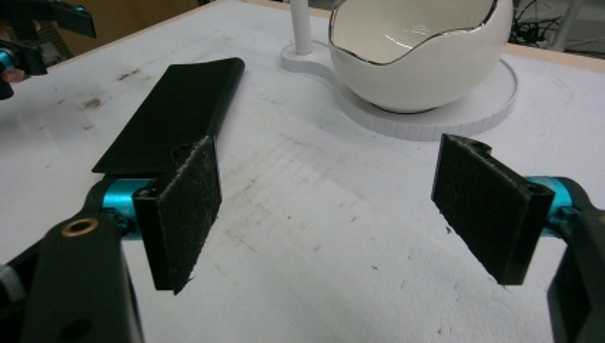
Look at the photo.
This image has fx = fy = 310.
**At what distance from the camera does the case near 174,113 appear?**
29.9 centimeters

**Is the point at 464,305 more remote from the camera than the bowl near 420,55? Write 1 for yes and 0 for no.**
0

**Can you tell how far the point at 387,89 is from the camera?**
22.5 centimeters

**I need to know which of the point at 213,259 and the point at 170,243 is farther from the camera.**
The point at 213,259

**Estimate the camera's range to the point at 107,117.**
34.8 centimeters

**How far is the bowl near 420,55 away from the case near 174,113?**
22.4 centimeters

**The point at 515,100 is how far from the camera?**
27.5 centimeters

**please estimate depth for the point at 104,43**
165.8 centimeters

